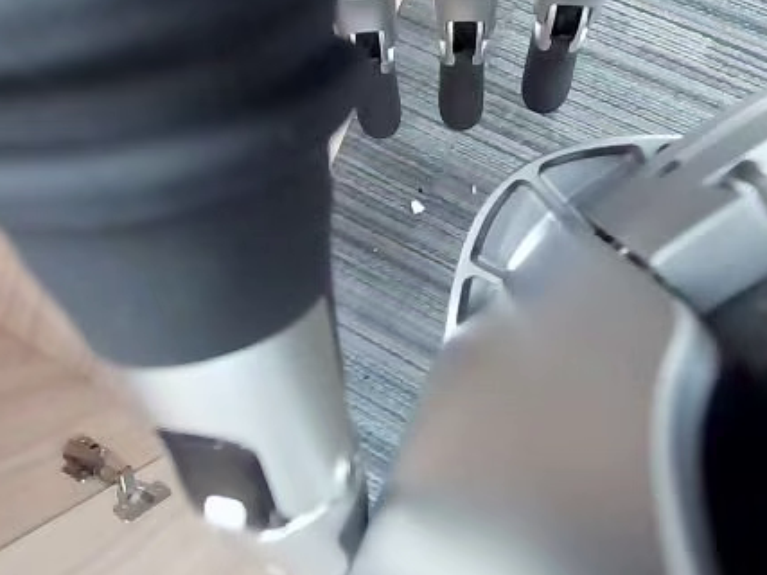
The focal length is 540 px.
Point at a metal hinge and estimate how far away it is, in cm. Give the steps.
Pixel: (88, 459)
Edge pixels: (63, 451), (151, 507)
Size in pixels = √((151 - 63)² + (507 - 451)²) = 104 px
Real size ≈ 9.6 cm
Distance = focal length · real size / size in pixels = 540 · 9.6 / 104 = 49.8 cm
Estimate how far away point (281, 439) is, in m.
0.07
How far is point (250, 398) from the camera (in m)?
0.06
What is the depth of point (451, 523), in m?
0.07
